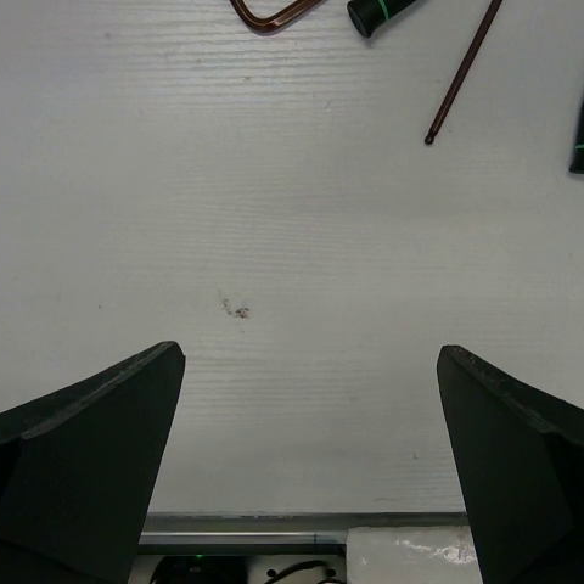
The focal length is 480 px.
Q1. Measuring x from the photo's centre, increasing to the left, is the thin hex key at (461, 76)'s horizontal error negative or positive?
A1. Negative

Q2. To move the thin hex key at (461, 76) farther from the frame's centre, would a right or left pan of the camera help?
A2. Left

